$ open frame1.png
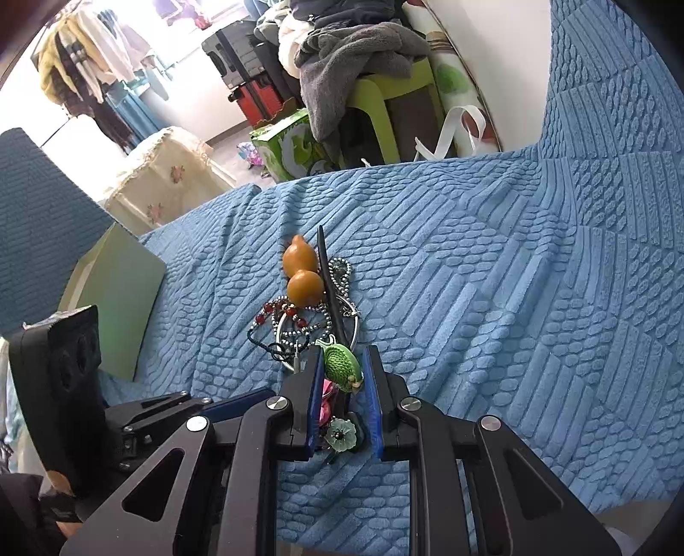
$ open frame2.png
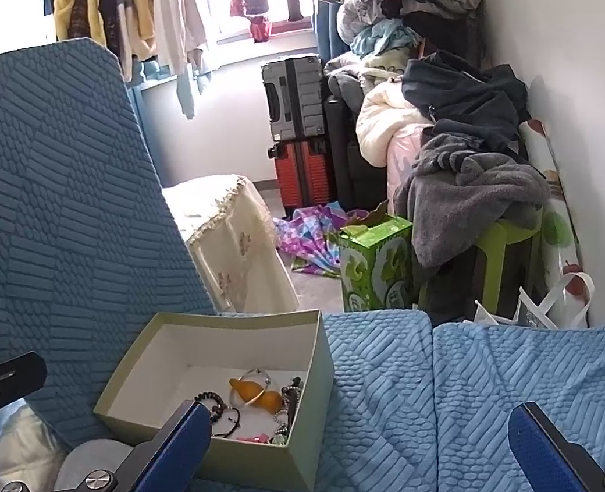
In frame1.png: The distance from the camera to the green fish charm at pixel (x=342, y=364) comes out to 122 mm.
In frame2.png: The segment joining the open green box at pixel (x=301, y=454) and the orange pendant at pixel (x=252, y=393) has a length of 150 mm.
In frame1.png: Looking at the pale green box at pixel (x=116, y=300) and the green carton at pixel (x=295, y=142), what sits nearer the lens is the pale green box.
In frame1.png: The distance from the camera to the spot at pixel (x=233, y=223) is 303 mm.
